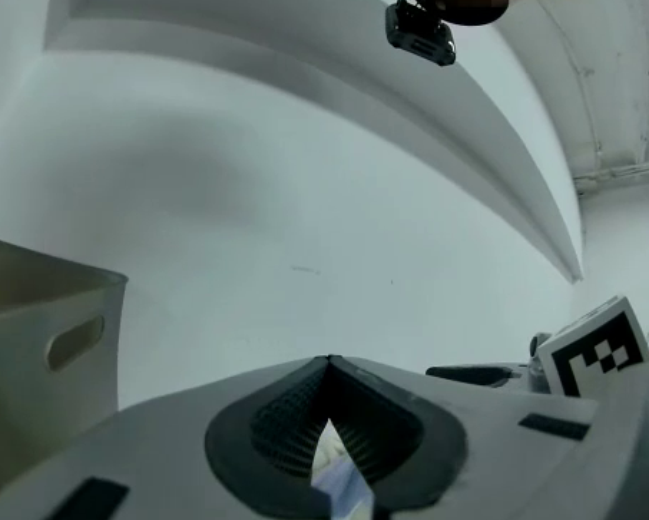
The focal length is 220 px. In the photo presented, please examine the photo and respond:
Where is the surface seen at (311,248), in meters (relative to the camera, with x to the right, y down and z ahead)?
(-0.019, -0.017, 0.324)

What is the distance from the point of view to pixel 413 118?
0.446m

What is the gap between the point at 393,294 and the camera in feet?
1.304

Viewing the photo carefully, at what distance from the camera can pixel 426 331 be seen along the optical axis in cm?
44.2

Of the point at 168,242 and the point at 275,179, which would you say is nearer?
the point at 168,242

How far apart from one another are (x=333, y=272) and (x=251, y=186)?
0.177 meters

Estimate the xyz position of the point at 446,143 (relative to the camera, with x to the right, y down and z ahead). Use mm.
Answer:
(335, -317, 505)

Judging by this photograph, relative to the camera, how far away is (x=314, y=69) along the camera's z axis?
12.95 inches

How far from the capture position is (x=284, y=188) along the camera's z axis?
12.06 inches

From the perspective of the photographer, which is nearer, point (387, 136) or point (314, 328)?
point (314, 328)

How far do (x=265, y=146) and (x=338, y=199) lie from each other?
14.1cm

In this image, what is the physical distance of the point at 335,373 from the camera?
9.7 cm

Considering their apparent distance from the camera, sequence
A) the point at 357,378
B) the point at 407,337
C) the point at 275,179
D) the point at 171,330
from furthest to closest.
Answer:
1. the point at 407,337
2. the point at 275,179
3. the point at 171,330
4. the point at 357,378

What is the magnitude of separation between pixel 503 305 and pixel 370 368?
861 mm

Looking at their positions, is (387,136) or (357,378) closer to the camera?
(357,378)

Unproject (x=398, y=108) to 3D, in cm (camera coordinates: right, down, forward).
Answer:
(17.3, -35.1, 42.4)

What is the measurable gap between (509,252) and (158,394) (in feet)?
3.484

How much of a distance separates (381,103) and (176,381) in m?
0.617

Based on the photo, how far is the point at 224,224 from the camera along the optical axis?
0.878ft

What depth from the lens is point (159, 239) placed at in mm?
230

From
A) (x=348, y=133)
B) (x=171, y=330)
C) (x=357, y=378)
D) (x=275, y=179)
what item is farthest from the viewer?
(x=348, y=133)

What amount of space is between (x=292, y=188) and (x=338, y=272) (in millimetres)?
149

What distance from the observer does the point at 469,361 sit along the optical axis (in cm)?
53.6
